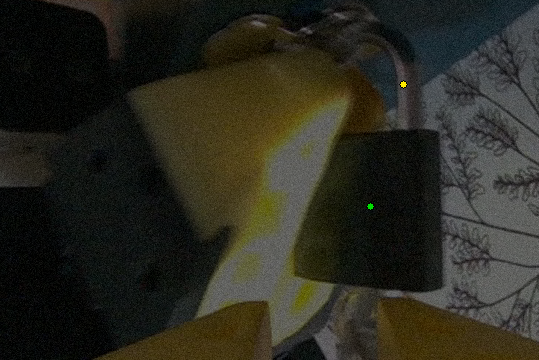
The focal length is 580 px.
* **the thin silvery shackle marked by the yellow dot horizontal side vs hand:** right
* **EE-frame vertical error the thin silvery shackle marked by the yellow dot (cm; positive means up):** +3.2
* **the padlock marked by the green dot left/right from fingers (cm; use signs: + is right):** +0.9
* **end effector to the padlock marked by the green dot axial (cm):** 1.8
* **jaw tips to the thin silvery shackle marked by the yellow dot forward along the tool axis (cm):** 2.7
